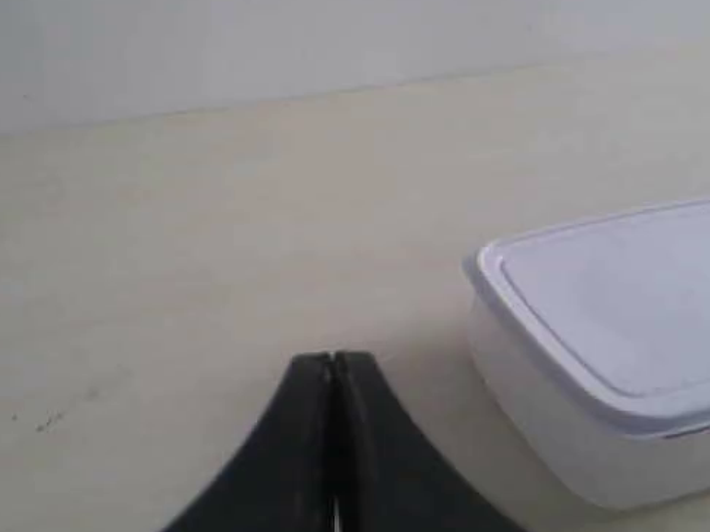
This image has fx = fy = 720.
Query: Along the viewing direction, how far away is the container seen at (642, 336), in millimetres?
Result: around 328 mm
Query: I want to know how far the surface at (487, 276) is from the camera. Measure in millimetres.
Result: around 359 mm
